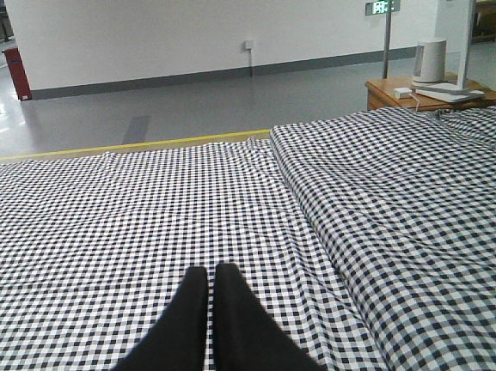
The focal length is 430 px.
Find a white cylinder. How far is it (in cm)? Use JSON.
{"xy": [430, 51], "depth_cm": 177.7}
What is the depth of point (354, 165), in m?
1.072
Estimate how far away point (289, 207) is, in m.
1.040
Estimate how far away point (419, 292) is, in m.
0.625
